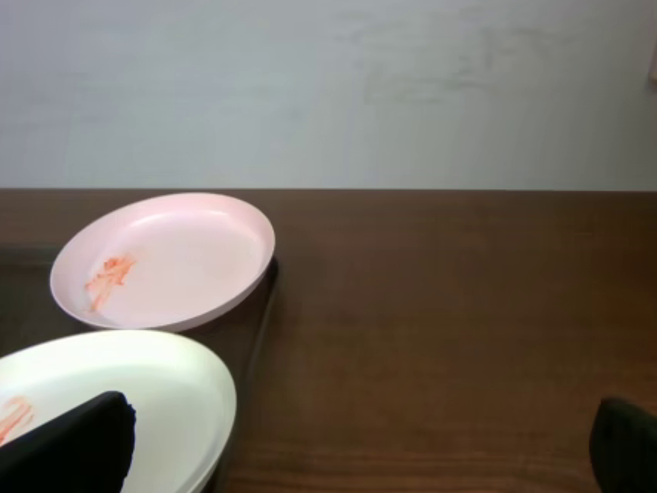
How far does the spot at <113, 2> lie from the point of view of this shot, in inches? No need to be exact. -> The spot at <113, 2> sits about 21 inches away.
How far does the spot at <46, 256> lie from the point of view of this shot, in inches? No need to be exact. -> The spot at <46, 256> sits about 19 inches away.
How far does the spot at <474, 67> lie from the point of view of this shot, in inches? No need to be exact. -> The spot at <474, 67> sits about 20 inches away.
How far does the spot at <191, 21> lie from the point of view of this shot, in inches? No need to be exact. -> The spot at <191, 21> sits about 21 inches away.
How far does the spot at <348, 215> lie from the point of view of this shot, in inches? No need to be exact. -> The spot at <348, 215> sits about 22 inches away.
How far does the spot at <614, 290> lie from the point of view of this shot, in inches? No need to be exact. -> The spot at <614, 290> sits about 16 inches away.
